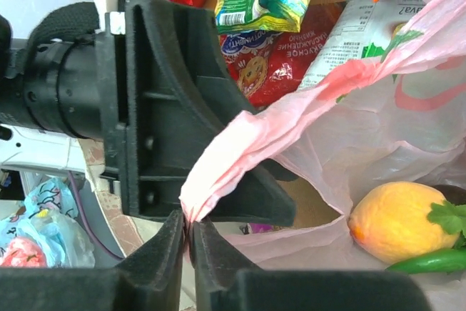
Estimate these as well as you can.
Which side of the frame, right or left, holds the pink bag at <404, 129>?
right
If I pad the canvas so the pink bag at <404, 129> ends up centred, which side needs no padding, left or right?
left
